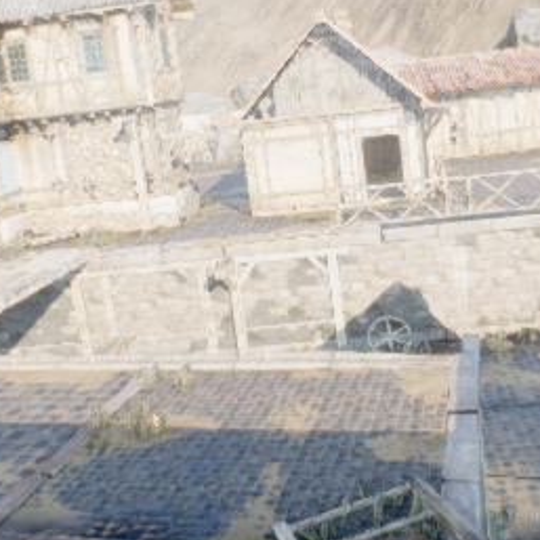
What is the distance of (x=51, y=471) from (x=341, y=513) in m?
3.60

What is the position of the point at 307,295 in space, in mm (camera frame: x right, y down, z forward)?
(1083, 598, 18639)

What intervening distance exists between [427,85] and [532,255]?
13.4 m

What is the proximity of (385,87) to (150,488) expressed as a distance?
15.5 metres

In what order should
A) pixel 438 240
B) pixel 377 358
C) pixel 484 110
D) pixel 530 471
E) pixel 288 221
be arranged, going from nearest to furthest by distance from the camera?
pixel 377 358 → pixel 530 471 → pixel 438 240 → pixel 288 221 → pixel 484 110

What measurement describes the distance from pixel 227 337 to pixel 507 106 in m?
17.4

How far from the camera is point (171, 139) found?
23.0 metres

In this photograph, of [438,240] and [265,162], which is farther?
[265,162]

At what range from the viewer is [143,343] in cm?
1962

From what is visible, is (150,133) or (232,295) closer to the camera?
(232,295)

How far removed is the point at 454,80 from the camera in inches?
1120

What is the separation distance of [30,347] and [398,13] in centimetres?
6801

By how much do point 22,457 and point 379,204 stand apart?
14.8 m

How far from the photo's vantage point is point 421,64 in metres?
30.9

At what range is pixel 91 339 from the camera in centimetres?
1978

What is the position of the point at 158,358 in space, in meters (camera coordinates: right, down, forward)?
(-1.74, 1.33, 11.01)

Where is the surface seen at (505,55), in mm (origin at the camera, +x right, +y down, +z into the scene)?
(11094, -10133, 30089)

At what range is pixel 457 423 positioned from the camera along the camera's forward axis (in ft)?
26.0

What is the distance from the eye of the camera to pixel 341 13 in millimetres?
21459

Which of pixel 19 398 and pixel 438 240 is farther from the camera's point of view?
pixel 438 240

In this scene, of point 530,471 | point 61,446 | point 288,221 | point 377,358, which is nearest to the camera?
point 61,446

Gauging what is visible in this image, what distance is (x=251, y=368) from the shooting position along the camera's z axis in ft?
33.6

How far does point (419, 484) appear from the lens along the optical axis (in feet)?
21.6
